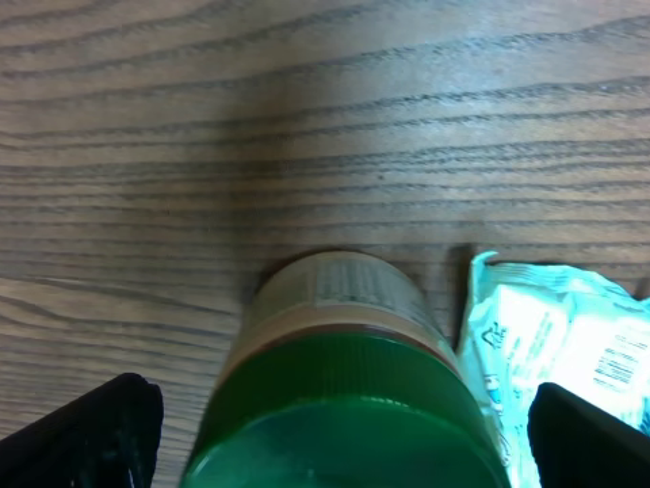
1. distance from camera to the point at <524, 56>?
13.3 centimeters.
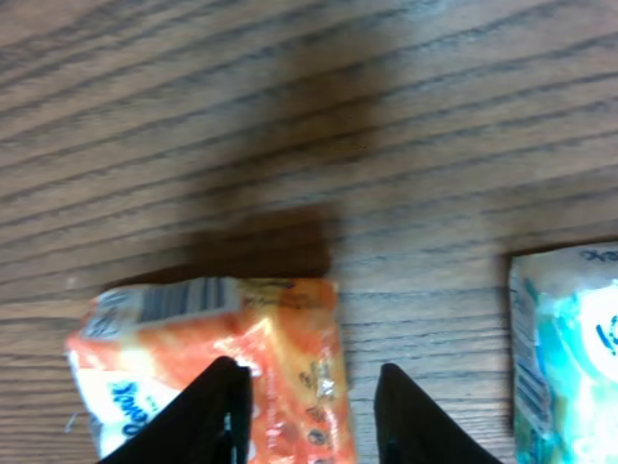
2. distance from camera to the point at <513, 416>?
13.6 centimeters.
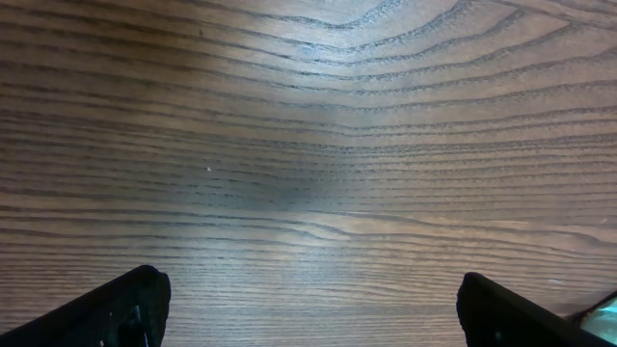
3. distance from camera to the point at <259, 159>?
16.0 centimeters.
